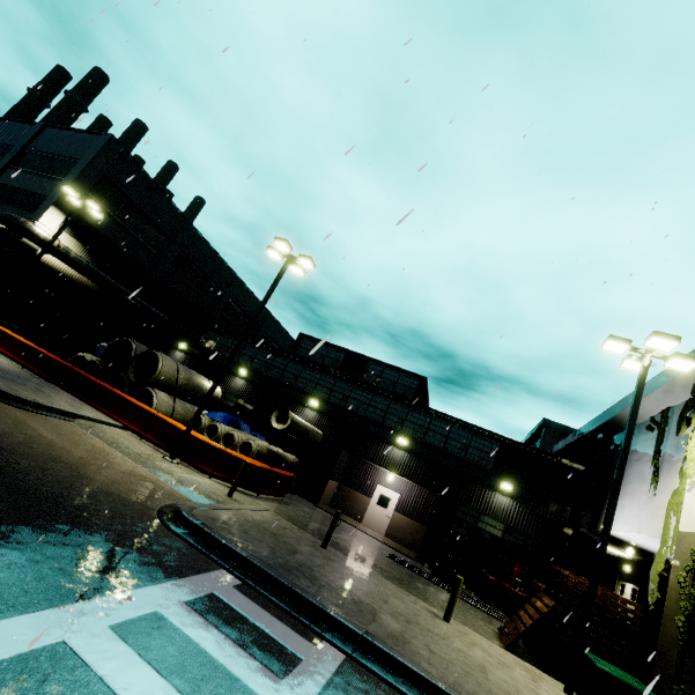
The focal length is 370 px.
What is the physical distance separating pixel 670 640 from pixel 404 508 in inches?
549

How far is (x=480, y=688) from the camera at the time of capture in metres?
6.91

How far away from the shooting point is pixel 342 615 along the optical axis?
23.5ft

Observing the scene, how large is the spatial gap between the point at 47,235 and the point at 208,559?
78.5ft

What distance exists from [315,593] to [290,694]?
9.86 feet

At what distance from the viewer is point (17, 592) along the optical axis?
430 cm

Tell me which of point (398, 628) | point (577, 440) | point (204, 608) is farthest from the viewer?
point (577, 440)

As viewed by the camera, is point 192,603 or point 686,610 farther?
point 686,610

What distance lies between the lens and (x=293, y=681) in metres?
5.01

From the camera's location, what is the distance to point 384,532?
21.7 m

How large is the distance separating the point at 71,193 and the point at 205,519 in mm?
23175

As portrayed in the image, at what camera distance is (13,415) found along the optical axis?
11.0 metres

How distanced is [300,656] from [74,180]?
29.0m

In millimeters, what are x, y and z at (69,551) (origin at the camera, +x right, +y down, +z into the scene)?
(-4147, 3058, 5592)

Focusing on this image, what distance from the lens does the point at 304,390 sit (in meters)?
24.6

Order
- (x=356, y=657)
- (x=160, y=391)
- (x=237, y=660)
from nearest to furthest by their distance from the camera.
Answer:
(x=237, y=660) → (x=356, y=657) → (x=160, y=391)

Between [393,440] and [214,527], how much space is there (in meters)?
14.3

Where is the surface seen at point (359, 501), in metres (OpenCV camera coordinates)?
(0.73, 9.54, 22.72)

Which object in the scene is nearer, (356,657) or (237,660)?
(237,660)

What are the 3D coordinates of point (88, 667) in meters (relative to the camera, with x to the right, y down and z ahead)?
(-2.60, 3.23, 3.74)

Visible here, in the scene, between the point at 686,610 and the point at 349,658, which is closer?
the point at 349,658

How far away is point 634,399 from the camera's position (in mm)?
11169

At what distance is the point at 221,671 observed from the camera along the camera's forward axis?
4571mm
